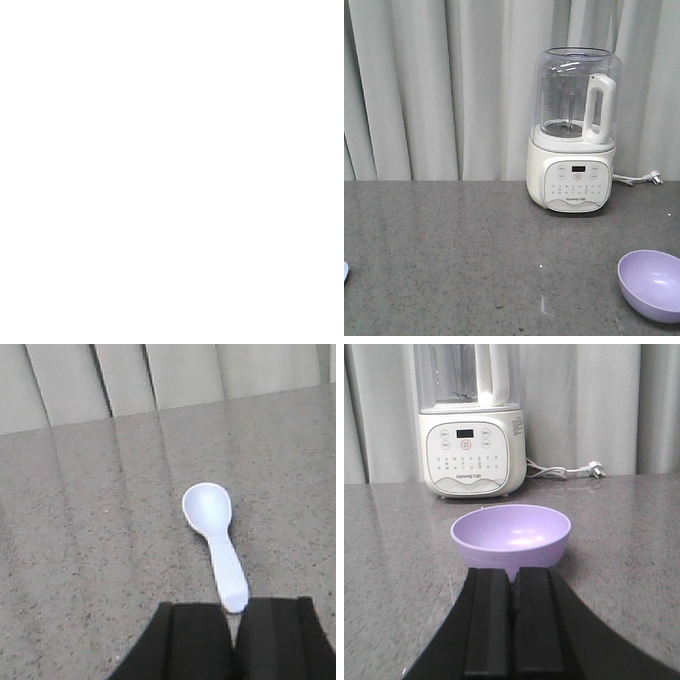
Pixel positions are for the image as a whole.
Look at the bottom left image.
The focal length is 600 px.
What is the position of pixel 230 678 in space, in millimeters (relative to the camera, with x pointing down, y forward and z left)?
(25, 90, -9)

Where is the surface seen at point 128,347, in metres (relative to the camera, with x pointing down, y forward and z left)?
(-0.208, 0.759, 0.049)

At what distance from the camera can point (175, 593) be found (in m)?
0.366

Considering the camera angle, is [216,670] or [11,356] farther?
[11,356]

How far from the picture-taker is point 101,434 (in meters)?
0.730

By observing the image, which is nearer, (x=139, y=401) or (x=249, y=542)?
(x=249, y=542)

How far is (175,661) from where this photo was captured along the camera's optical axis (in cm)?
9.5

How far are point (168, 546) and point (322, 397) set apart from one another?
0.382 meters

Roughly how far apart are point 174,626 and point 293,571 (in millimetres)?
269

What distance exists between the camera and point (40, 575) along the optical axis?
1.389ft

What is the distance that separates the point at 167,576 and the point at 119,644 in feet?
0.228

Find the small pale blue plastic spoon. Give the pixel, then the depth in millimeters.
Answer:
(215, 543), 379 millimeters

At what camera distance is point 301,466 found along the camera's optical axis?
519mm

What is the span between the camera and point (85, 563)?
16.78 inches

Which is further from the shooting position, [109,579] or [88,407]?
[88,407]

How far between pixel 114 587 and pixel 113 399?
44.6 centimetres

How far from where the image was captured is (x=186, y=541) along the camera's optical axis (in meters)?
0.427

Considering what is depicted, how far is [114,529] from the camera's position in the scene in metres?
0.470
